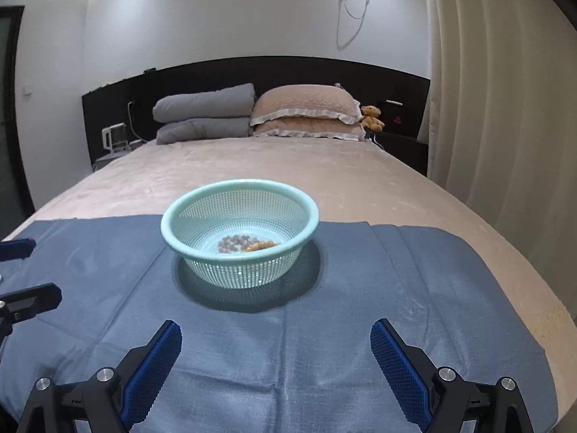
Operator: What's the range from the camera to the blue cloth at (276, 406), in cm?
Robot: about 18.1 centimetres
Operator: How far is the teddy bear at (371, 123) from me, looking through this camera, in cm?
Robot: about 143.6 centimetres
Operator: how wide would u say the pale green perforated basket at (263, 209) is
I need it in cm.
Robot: about 17.1 centimetres
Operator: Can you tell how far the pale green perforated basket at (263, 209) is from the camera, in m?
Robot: about 0.404 metres
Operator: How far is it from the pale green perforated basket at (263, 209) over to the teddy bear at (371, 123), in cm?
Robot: about 147.9 centimetres
